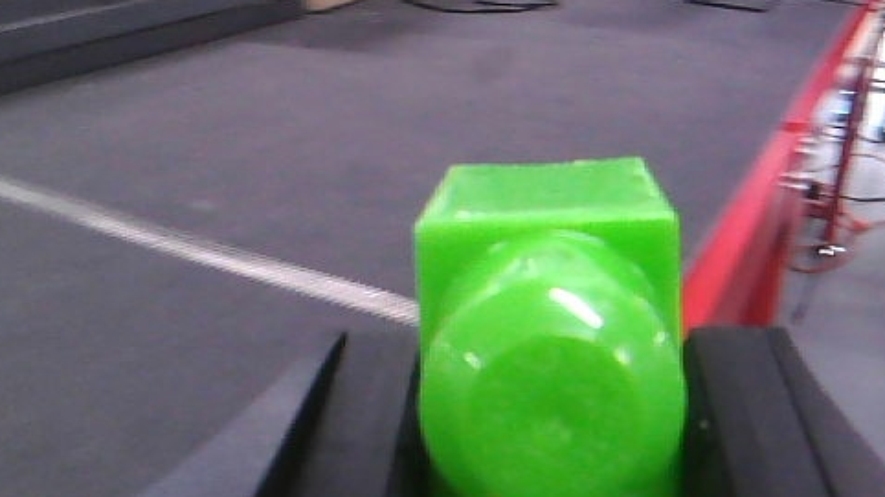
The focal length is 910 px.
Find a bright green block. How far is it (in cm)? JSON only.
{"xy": [553, 389], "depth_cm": 9.0}
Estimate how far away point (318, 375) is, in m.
0.103
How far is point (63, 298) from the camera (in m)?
0.703
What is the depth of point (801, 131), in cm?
116.8
